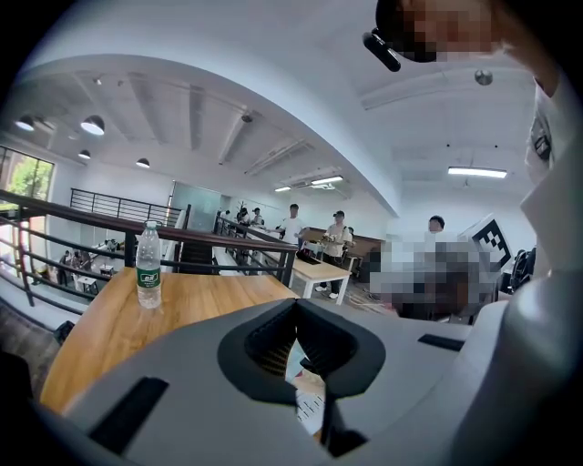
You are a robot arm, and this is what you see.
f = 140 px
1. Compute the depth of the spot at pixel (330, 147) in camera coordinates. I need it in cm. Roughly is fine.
around 138 centimetres
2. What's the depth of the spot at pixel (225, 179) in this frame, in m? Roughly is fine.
around 5.25 metres
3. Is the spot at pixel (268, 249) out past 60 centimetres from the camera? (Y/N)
Y
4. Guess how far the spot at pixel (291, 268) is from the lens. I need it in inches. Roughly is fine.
around 50 inches
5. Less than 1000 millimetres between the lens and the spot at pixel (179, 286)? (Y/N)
Y
